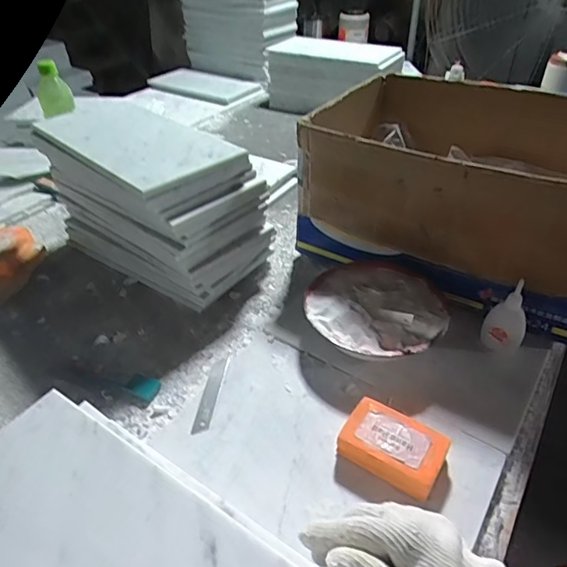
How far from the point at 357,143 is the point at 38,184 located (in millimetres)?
694

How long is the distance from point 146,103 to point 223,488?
1014mm

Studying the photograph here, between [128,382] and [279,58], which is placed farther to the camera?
[279,58]

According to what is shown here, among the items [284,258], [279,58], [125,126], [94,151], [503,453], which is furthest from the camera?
[279,58]

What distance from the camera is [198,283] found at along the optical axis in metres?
0.62

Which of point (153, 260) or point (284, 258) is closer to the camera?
point (153, 260)

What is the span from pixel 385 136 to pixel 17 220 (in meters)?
0.68

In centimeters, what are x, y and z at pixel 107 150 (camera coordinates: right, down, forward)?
(-22.4, -16.9, 61.0)

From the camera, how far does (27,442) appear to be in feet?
1.21

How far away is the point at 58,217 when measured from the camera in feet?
2.89

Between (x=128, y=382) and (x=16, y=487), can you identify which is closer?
(x=16, y=487)

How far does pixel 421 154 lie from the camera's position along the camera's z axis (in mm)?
539

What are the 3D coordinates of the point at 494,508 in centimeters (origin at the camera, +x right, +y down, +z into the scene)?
(19.4, 20.7, 44.0)

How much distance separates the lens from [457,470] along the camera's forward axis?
0.45m

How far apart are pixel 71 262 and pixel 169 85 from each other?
0.95 meters

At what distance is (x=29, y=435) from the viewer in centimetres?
37.4

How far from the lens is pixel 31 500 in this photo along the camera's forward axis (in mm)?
335

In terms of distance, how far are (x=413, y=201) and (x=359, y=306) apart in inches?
5.58

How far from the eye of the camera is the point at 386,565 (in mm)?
341

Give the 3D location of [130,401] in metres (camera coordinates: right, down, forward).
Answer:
(-0.172, 0.132, 0.537)

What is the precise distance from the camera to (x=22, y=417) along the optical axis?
1.274 ft

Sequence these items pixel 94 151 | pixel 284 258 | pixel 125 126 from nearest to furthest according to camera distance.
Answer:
pixel 94 151 < pixel 125 126 < pixel 284 258

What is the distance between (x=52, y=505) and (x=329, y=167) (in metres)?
0.47
